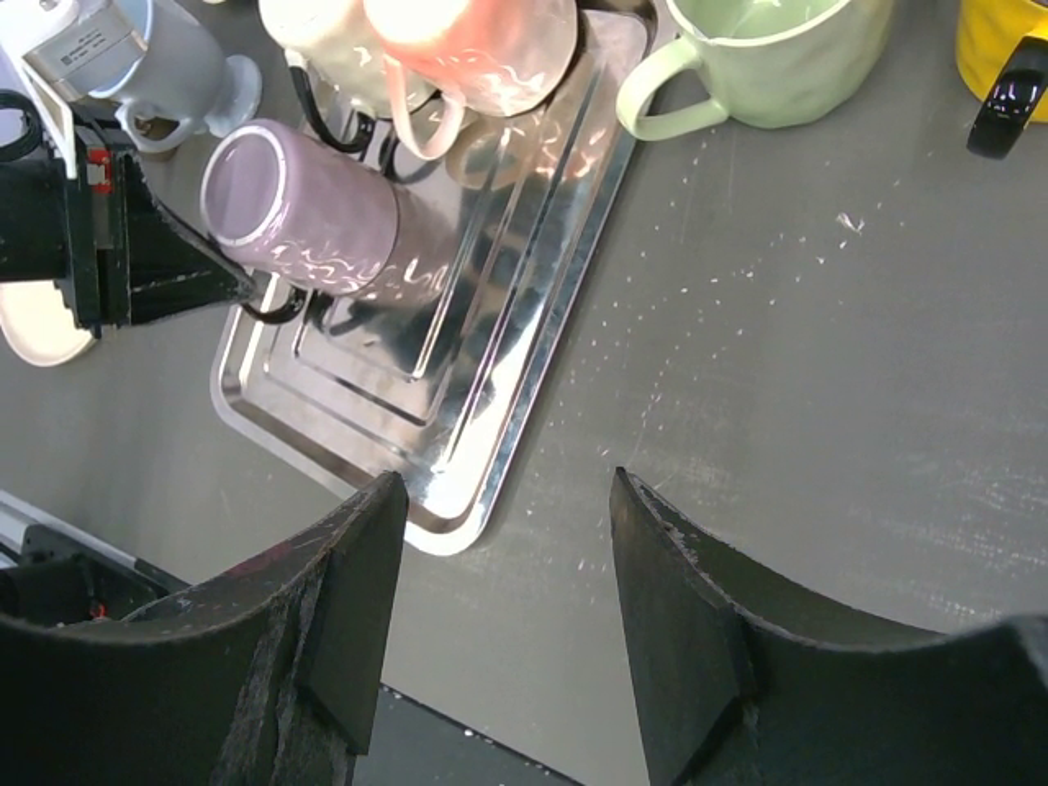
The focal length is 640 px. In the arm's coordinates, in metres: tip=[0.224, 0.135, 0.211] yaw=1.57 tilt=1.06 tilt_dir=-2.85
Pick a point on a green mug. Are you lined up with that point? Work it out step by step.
Green mug: pixel (776, 64)
Spot straight below the gripper: (692, 481)
Error right in the image ≈ 0.055 m
Error up in the image ≈ 0.164 m
Image right, in the arm's axes = (cos(yaw), sin(yaw)) = (cos(1.57), sin(1.57)) = (0.001, 1.000)
Image up, in the arm's axes = (-sin(yaw), cos(yaw)) = (-1.000, 0.001)
Move = error right × image right + error up × image up = 0.055 × (0.001, 1.000) + 0.164 × (-1.000, 0.001) = (-0.164, 0.055) m
Goal = tip + move = (0.224, 0.135) + (-0.164, 0.055) = (0.060, 0.190) m
Distance to move = √((-0.164)² + 0.055²) = 0.173 m
Lined up (within 0.02 m)? 0.173 ≥ 0.02, so no
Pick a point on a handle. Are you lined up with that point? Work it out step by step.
Handle: pixel (678, 56)
Spot straight below the gripper: (692, 481)
Error right in the image ≈ 0.018 m, after correcting for the viewing angle (in raw pixels, the point is left of the landing spot)
Error up in the image ≈ 0.175 m
Image right, in the arm's axes = (cos(yaw), sin(yaw)) = (cos(1.57), sin(1.57)) = (0.001, 1.000)
Image up, in the arm's axes = (-sin(yaw), cos(yaw)) = (-1.000, 0.001)
Move = error right × image right + error up × image up = 0.018 × (0.001, 1.000) + 0.175 × (-1.000, 0.001) = (-0.175, 0.018) m
Goal = tip + move = (0.224, 0.135) + (-0.175, 0.018) = (0.049, 0.153) m
Distance to move = √((-0.175)² + 0.018²) = 0.176 m
Lined up (within 0.02 m)? 0.176 ≥ 0.02, so no
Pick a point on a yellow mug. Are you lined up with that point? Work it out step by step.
Yellow mug: pixel (1002, 33)
Spot straight below the gripper: (692, 481)
Error right in the image ≈ 0.129 m
Error up in the image ≈ 0.160 m
Image right, in the arm's axes = (cos(yaw), sin(yaw)) = (cos(1.57), sin(1.57)) = (0.001, 1.000)
Image up, in the arm's axes = (-sin(yaw), cos(yaw)) = (-1.000, 0.001)
Move = error right × image right + error up × image up = 0.129 × (0.001, 1.000) + 0.160 × (-1.000, 0.001) = (-0.160, 0.129) m
Goal = tip + move = (0.224, 0.135) + (-0.160, 0.129) = (0.064, 0.264) m
Distance to move = √((-0.160)² + 0.129²) = 0.206 m
Lined up (within 0.02 m)? 0.206 ≥ 0.02, so no
